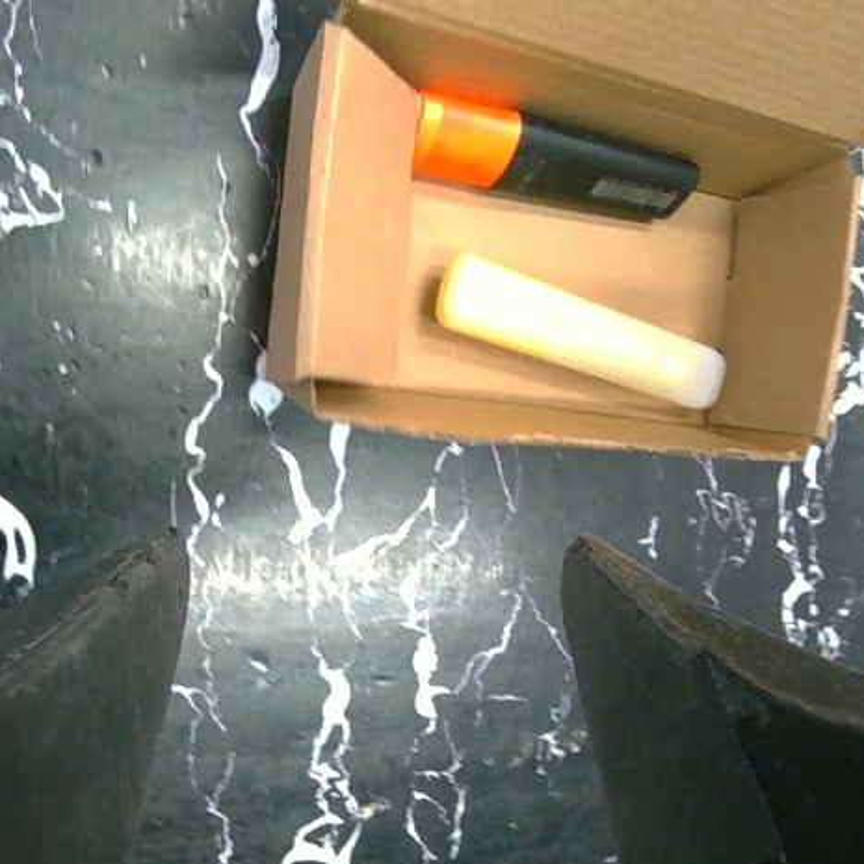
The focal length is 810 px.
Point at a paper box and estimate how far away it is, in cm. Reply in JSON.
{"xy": [751, 84], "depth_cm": 23.5}
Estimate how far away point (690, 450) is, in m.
0.263
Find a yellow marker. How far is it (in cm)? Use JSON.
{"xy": [500, 307], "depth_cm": 25.6}
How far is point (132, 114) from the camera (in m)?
0.232
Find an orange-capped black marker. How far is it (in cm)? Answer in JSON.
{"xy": [500, 149], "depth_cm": 24.6}
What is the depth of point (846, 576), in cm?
34.9
